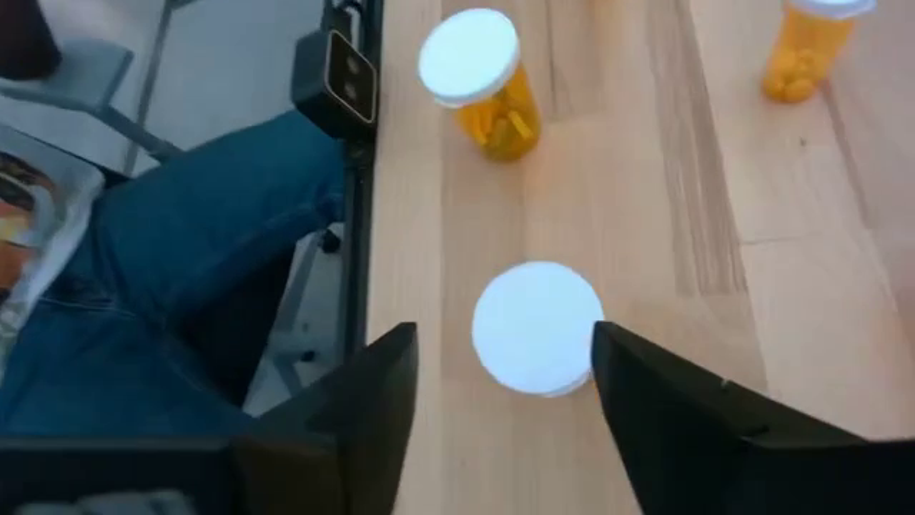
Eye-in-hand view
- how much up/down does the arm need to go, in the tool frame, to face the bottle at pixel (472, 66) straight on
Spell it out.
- sixty-four millimetres up
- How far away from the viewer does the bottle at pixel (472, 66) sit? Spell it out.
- one hundred ninety-five millimetres
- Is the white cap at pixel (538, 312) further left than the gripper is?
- no
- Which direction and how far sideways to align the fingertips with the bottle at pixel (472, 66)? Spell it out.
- six millimetres to the left
